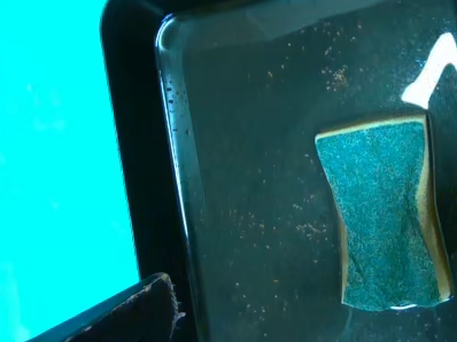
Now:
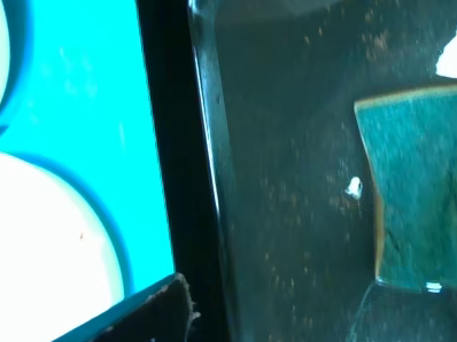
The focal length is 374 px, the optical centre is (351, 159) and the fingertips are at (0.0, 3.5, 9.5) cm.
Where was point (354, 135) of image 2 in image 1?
[317, 165]
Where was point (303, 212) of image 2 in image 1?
[272, 239]
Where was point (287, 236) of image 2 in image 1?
[257, 263]
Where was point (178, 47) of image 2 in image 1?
[145, 84]
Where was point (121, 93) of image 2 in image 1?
[90, 127]
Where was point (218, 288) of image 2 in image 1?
[190, 317]
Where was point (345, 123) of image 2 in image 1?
[308, 153]
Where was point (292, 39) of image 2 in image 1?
[255, 73]
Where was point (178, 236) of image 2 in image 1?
[146, 261]
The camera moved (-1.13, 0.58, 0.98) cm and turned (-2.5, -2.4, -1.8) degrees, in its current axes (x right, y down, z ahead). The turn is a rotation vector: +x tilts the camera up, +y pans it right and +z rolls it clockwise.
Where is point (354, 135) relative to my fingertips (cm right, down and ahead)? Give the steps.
Match in image 1: (317, 165)
Lens distortion: small
Corrected for the turn = (317, 165) rotated by (2.5, 2.4, 1.8) degrees = (333, 148)
Parallax in x = 333 − 354 = -21 px
Pixels from centre = 333 − 351 = -18 px
Depth = (focal length × move right − pixels from centre × move ahead) ÷ parallax = (374 × (-1.13) − (-18) × 0.98) ÷ (-21) = (-422.62 − (-17.64)) ÷ (-21) = -404.98 ÷ (-21) = 19.3 cm
Right of the camera = (x − centre x) × depth ÷ focal length = (354 − 351) × 19.3 ÷ 374 = 0.2 cm
Down from the camera = (y − centre y) × depth ÷ focal length = (135 − 159) × 19.3 ÷ 374 = -1.2 cm
From the fingertips = (right, down, depth) − fingertips = (0.2, -1.2, 19.3) − (0.0, 3.5, 9.5) = (0.2, -4.7, 9.8) cm
Is that point where the fingertips would close? no
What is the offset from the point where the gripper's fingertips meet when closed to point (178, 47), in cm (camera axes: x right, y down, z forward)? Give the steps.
Match in image 1: (145, 84)
Lens distortion: small
Corrected for the turn = (145, 84) rotated by (2.5, 2.4, 1.8) degrees = (166, 63)
Parallax in y = 63 − 47 = 16 px
Pixels from centre = 63 − 159 = -96 px
Depth = (focal length × move down − pixels from centre × move ahead) ÷ parallax = (374 × 0.58 − (-96) × 0.98) ÷ 16 = (216.92 − (-94.08)) ÷ 16 = 311 ÷ 16 = 19.4 cm
Right of the camera = (x − centre x) × depth ÷ focal length = (178 − 351) × 19.4 ÷ 374 = -9.0 cm
Down from the camera = (y − centre y) × depth ÷ focal length = (47 − 159) × 19.4 ÷ 374 = -5.8 cm
From the fingertips = (right, down, depth) − fingertips = (-9.0, -5.8, 19.4) − (0.0, 3.5, 9.5) = (-9.0, -9.3, 9.9) cm
Is that point where the fingertips would close? no
